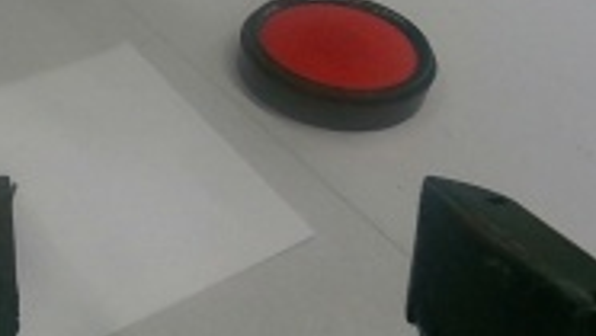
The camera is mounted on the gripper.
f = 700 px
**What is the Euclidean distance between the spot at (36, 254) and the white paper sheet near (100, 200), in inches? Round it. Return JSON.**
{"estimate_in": 1}

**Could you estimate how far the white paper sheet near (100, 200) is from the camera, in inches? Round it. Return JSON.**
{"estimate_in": 8}

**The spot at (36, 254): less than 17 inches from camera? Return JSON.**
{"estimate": true}

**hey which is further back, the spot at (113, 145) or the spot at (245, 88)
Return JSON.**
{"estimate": "spot at (245, 88)"}

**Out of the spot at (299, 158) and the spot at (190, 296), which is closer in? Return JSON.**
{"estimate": "spot at (190, 296)"}

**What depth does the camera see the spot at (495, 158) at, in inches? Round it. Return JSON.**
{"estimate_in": 10}

